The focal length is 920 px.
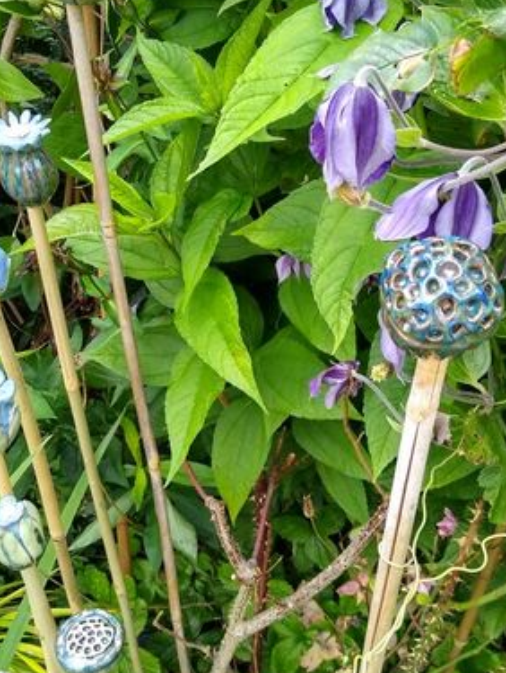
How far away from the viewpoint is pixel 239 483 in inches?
36.8

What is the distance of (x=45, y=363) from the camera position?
1.21 m

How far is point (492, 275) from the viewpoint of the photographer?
0.43 m

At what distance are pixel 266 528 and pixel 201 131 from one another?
17.3 inches

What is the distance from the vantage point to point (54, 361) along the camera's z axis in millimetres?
1194

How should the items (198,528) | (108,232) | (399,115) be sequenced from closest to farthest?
(399,115)
(108,232)
(198,528)

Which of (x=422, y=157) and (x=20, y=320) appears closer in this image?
(x=422, y=157)

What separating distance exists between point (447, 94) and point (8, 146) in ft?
0.87

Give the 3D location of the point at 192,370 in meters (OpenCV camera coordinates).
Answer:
(-0.06, 0.03, 0.86)

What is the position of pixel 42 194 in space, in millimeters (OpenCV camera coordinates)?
(-135, -91, 588)

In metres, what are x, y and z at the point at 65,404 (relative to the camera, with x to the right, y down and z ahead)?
(-0.24, 0.09, 1.19)

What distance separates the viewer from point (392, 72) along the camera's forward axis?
46 cm

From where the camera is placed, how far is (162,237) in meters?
0.85

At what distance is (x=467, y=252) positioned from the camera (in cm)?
43

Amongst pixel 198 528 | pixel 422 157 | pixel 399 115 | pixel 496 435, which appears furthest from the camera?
pixel 198 528

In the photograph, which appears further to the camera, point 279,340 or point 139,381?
point 279,340

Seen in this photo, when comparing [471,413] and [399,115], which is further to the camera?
[471,413]

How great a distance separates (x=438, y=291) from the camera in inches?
16.5

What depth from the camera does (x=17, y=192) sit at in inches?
22.8

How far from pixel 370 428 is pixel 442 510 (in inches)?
11.0

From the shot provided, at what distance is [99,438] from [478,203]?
2.73ft

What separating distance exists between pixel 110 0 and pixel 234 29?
0.13m

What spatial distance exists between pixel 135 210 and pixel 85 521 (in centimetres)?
64
